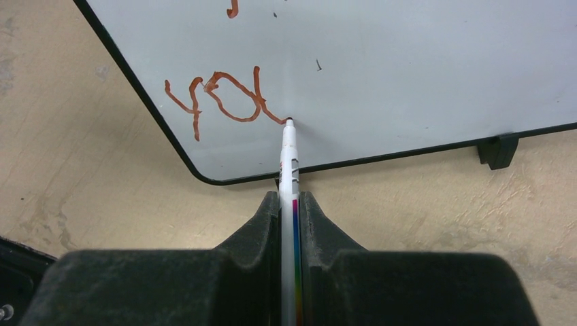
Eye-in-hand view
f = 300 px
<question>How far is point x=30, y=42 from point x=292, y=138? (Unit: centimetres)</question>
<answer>31.9 cm.</answer>
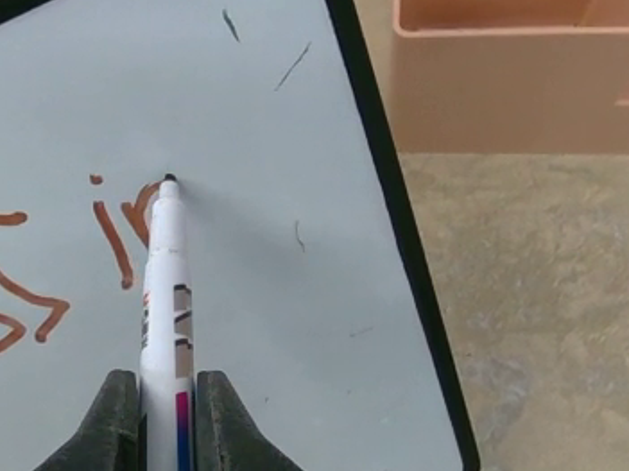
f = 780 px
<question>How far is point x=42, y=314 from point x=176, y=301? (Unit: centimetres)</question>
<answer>6.3 cm.</answer>
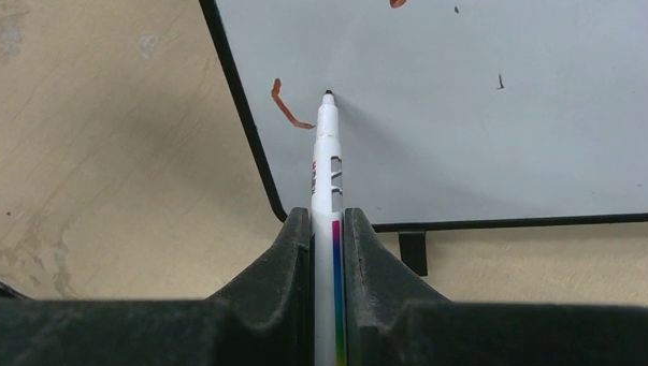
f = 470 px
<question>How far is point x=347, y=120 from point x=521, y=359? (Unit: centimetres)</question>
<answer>17.1 cm.</answer>
